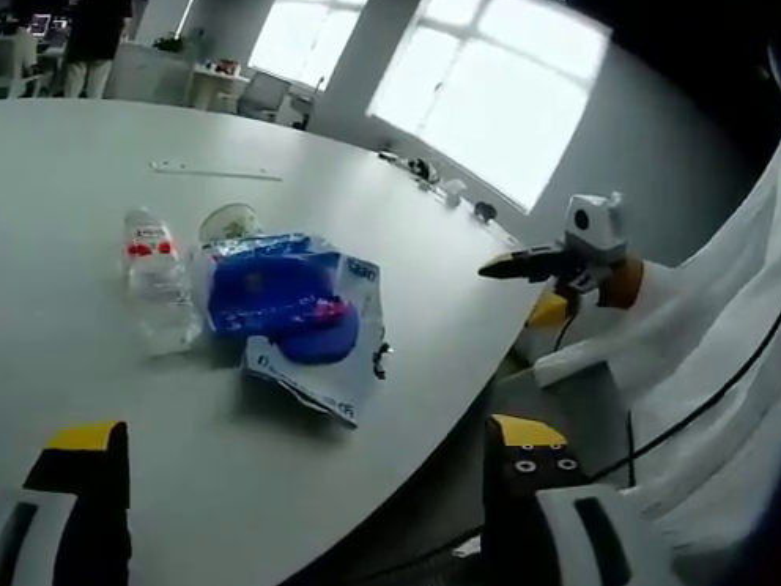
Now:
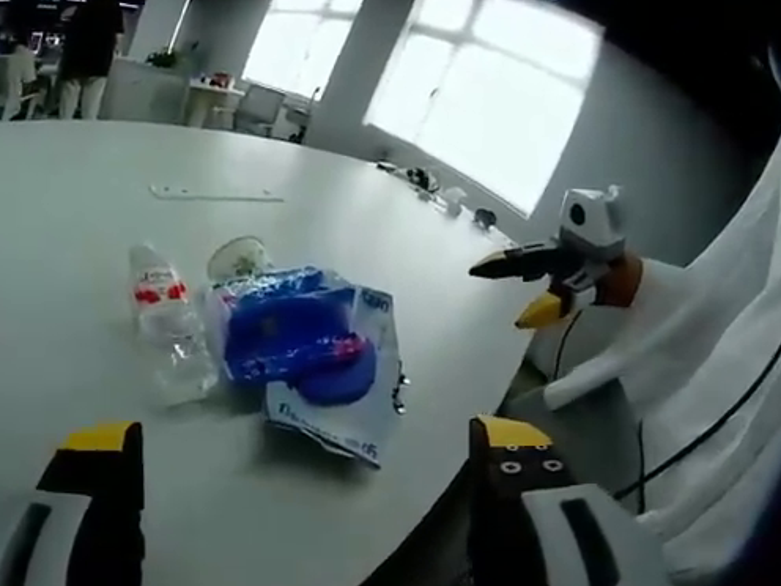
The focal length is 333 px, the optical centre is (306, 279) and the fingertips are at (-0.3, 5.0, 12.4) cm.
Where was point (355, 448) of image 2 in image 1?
[331, 405]
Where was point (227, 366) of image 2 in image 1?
[210, 317]
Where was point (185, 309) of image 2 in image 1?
[173, 264]
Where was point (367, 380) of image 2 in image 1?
[348, 343]
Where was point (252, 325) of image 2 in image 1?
[236, 279]
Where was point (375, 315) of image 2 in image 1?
[361, 284]
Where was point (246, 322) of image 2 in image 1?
[230, 276]
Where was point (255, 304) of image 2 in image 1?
[241, 260]
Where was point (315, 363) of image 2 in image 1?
[297, 321]
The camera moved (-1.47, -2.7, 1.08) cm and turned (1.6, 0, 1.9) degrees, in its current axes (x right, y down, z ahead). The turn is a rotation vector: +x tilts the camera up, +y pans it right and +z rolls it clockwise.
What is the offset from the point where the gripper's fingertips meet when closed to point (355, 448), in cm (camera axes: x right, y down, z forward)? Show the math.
Same point in image 1: (331, 405)
Lens distortion: too large to triangulate
Depth by eye ≈ 23.7 cm
Right of the camera ≈ 3.9 cm
Down from the camera ≈ 13.3 cm
From the fingertips = (right, down, depth) − fingertips = (3.9, 13.3, 23.7) − (-0.3, 5.0, 12.4) = (4.2, 8.3, 11.3) cm
Is that point where the fingertips would close? no
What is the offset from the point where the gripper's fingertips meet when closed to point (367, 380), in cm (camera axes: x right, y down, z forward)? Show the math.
Same point in image 1: (348, 343)
Lens distortion: too large to triangulate
Depth by eye ≈ 30.0 cm
Right of the camera ≈ 5.8 cm
Down from the camera ≈ 9.5 cm
From the fingertips = (right, down, depth) − fingertips = (5.8, 9.5, 30.0) − (-0.3, 5.0, 12.4) = (6.1, 4.5, 17.6) cm
Is that point where the fingertips would close? no
